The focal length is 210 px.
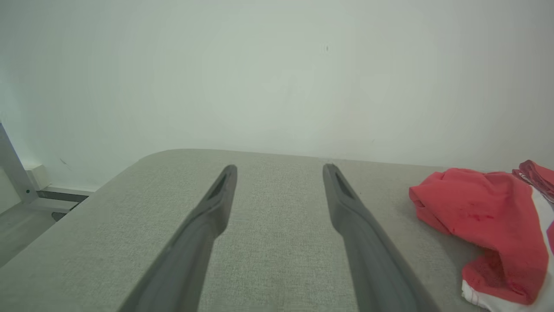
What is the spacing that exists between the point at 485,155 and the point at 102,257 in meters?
0.98

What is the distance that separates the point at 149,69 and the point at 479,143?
3.360 feet

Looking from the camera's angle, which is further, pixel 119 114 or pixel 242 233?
pixel 119 114

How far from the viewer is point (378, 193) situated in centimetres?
36.3

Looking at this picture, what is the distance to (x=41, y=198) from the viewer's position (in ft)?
2.24

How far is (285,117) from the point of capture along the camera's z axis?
629 millimetres

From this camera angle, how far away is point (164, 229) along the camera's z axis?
0.27 metres

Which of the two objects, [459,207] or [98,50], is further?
[98,50]

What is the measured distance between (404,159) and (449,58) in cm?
30.3

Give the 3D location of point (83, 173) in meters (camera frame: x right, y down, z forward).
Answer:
(-0.693, 0.031, 0.729)

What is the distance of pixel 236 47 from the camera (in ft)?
1.83

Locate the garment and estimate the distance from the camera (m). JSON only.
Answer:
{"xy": [485, 212], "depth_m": 0.239}

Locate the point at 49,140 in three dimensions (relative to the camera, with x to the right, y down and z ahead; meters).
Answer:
(-0.777, -0.084, 0.679)

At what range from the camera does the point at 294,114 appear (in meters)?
0.62

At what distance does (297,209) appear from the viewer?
0.32 meters

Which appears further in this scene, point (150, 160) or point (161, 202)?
point (150, 160)

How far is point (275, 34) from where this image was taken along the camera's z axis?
54.2 centimetres

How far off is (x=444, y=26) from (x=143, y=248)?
799 mm
